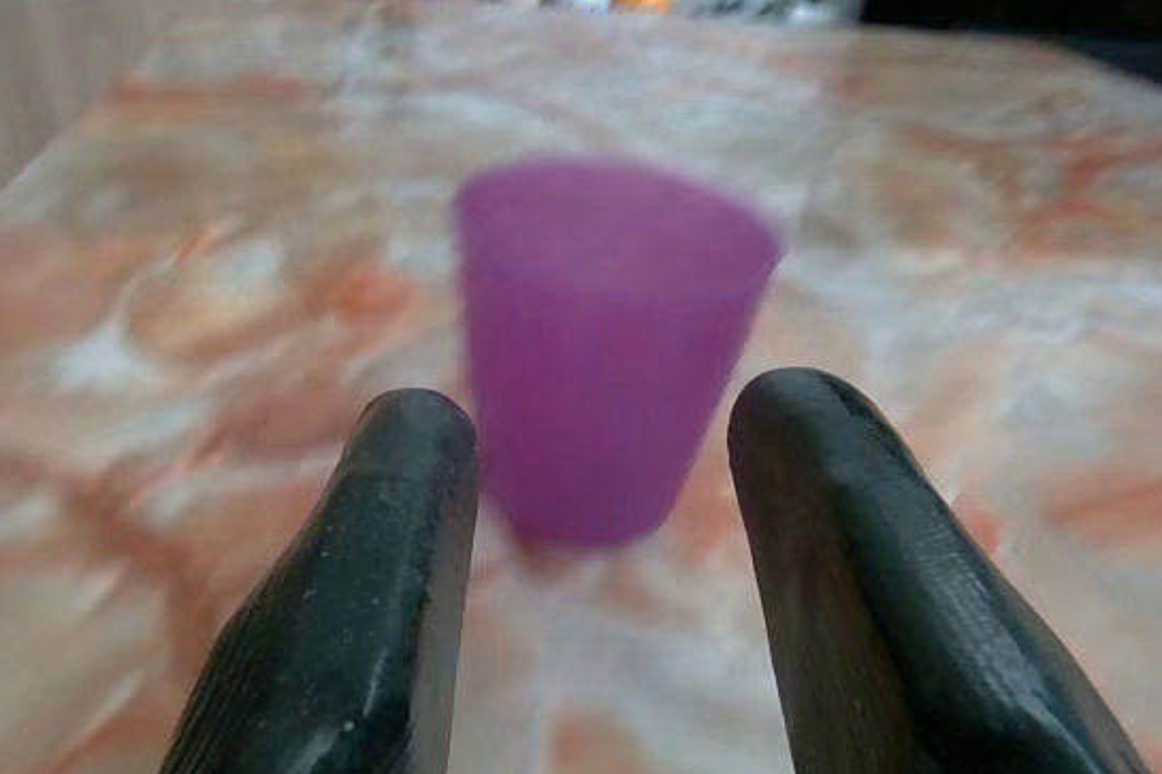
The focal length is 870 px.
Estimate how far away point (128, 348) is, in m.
0.288
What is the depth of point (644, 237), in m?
0.215
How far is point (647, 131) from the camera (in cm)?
54.0
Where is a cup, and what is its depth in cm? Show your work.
Location: (608, 376)
Edges: (468, 362), (744, 340)
Apparent span = sqrt((744 - 468)**2 + (362 - 340)**2) = 277 px
Actual span ~ 6.3 cm
Depth = focal length * actual span / apparent span = 870 * 6.3 / 277 = 19.8 cm
